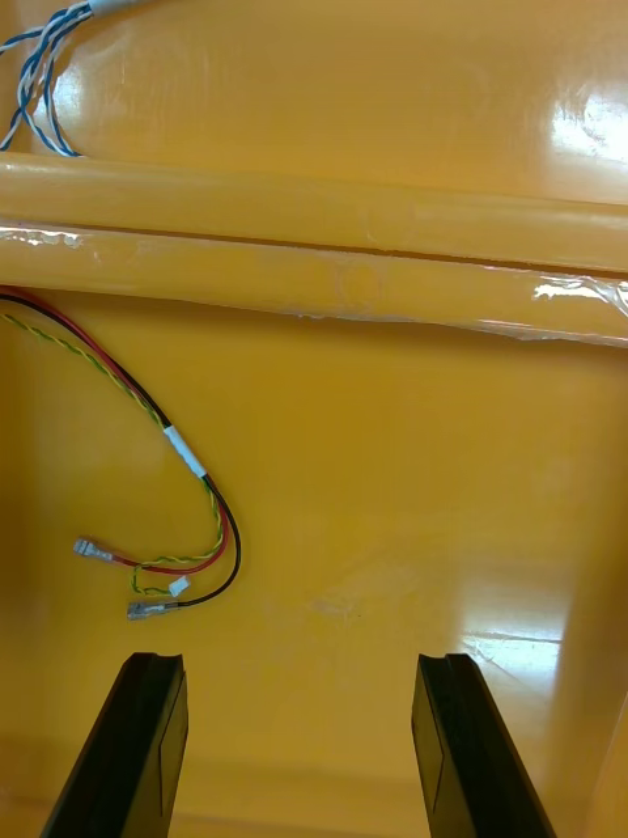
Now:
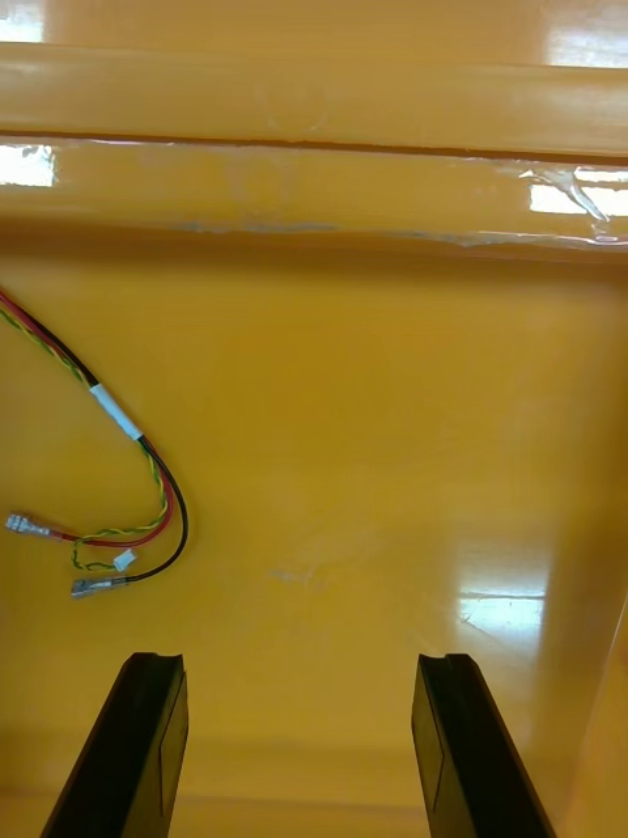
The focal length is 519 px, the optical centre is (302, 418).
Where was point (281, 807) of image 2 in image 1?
[303, 834]
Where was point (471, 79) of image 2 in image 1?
[535, 210]
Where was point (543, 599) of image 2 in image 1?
[562, 643]
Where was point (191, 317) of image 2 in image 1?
[260, 371]
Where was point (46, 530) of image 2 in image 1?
[109, 555]
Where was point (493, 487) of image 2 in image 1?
[522, 536]
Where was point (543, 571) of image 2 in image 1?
[563, 617]
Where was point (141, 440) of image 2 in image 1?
[205, 478]
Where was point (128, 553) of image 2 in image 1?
[183, 580]
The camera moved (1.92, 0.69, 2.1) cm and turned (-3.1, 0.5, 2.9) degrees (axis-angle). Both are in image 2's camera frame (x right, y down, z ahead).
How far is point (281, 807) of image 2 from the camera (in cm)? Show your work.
Same point in image 1: (303, 834)
Lens distortion: small
With the camera's turn undone = (303, 834) rotated by (3.1, -0.5, -2.9) degrees = (318, 789)
Shift in x = 318 - 281 = 37 px
Pixels from centre = 318 - 302 = 16 px
Depth = (focal length * move right - pixels from centre * move ahead) / shift = (519 * 1.92 - 16 * 2.1) / 37 = (996.48 - 33.6) / 37 = 962.88 / 37 = 26.0 cm
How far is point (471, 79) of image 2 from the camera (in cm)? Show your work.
Same point in image 1: (535, 210)
Lens distortion: small
With the camera's turn undone = (535, 210) rotated by (3.1, -0.5, -2.9) degrees = (523, 166)
Shift in y = 166 - 79 = 87 px
Pixels from centre = 166 - 418 = -252 px
Depth = (focal length * move down - pixels from centre * move ahead) / shift = (519 * 0.69 - (-252) * 2.1) / 87 = (358.11 - (-529.2)) / 87 = 887.31 / 87 = 10.2 cm
